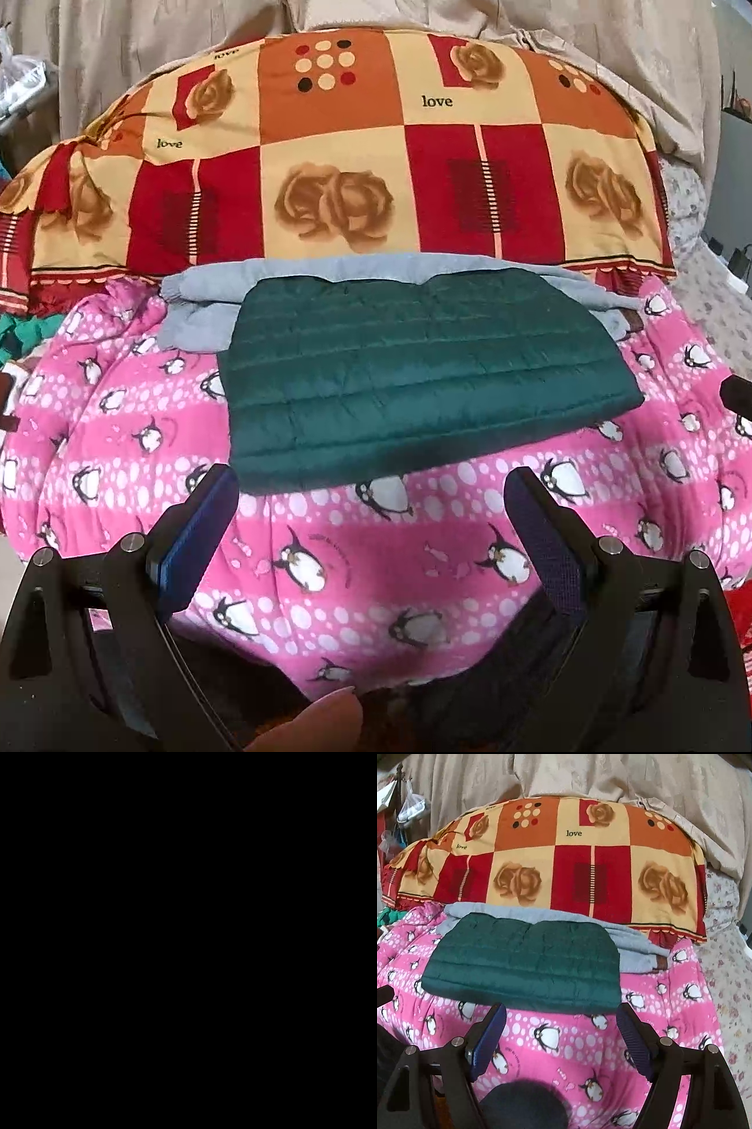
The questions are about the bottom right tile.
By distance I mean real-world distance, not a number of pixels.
Operator: How much distance lies between pixel (702,979) and pixel (564,819), point to point? No need to be exact.
Robot: I get 0.66 metres.
Operator: Pixel (571,1083): less than 0.1 metres from camera?
Robot: no
Operator: Distance of pixel (532,833) relative to pixel (571,1083)? No need to be exact.
Robot: Approximately 0.74 metres.
Operator: Measure the straight-line distance from pixel (656,933) to pixel (620,1061). No need to be exact.
Robot: Roughly 0.39 metres in a straight line.
Operator: What's the range from the camera to pixel (702,979)? No need to be exact.
Robot: Roughly 0.33 metres.
Operator: How much distance separates the camera from pixel (605,966)? No need to be exact.
Robot: It's 0.34 metres away.
Operator: Report the depth value at pixel (656,933). No need to be exact.
Robot: 0.50 metres or so.
